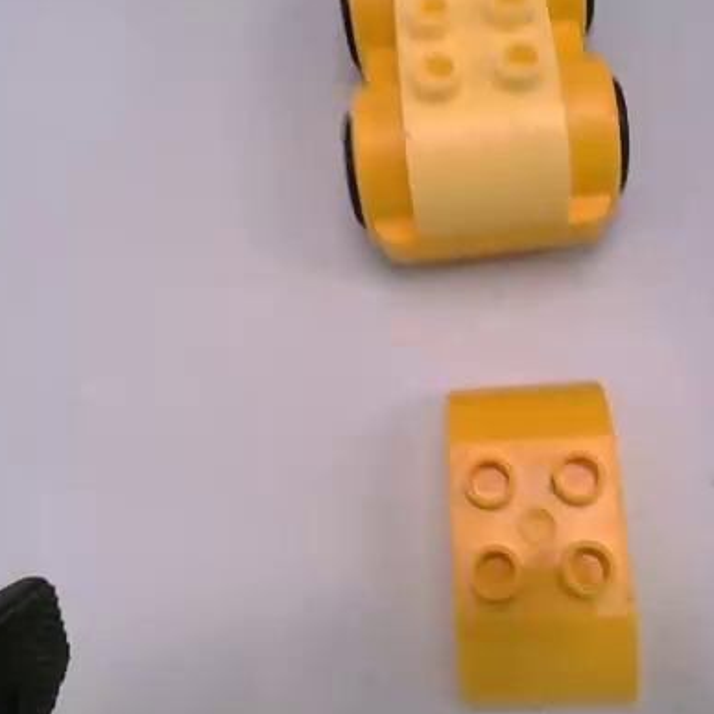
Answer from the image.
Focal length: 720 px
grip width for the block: 3 centimeters
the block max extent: 6 centimeters
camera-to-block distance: 12 centimeters
